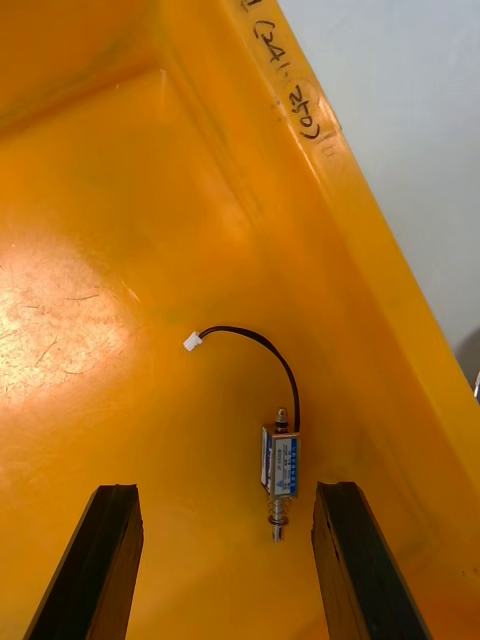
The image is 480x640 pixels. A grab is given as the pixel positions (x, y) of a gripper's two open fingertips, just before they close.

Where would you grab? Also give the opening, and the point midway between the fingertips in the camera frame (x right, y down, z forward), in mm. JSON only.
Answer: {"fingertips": [[239, 474], [311, 469]], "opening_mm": 35, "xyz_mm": [22, 76, 185]}

